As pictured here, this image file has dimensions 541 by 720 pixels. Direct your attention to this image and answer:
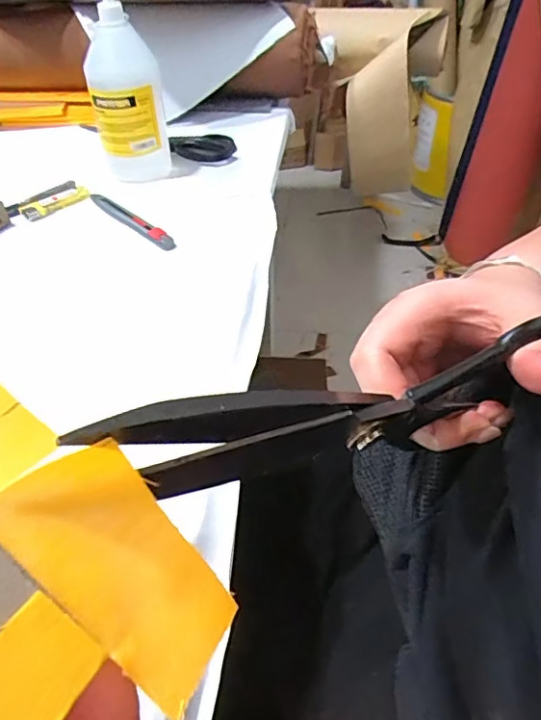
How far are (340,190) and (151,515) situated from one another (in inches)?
83.76

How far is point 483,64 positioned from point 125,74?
4.884 ft

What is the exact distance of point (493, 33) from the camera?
5.306 feet

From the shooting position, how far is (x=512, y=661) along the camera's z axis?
24.1 centimetres

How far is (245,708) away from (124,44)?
61.4 cm

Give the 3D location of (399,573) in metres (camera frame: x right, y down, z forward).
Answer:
(0.075, 0.125, 0.323)

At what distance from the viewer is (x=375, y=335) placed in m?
0.256

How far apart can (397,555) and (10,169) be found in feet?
2.255

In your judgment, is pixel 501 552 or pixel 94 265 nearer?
pixel 501 552

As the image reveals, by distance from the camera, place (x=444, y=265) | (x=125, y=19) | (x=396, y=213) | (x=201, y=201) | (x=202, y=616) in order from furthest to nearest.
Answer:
(x=396, y=213)
(x=444, y=265)
(x=201, y=201)
(x=125, y=19)
(x=202, y=616)

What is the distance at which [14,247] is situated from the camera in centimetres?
58.7

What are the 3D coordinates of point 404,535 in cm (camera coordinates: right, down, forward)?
(7.9, 10.3, 32.3)

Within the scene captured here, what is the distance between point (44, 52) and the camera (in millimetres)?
773

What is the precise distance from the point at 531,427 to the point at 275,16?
0.673 m

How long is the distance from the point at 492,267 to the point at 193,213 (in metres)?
0.440

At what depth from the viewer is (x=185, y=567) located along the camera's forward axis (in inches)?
4.39

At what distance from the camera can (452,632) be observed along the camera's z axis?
27.8 cm

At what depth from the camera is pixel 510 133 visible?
5.070ft

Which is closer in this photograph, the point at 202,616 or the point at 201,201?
the point at 202,616

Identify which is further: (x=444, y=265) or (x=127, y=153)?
(x=444, y=265)

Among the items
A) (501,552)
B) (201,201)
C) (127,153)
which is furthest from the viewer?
(201,201)

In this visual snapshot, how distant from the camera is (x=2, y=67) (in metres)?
0.776

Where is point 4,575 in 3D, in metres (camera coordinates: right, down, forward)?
(-0.044, 0.036, 0.088)
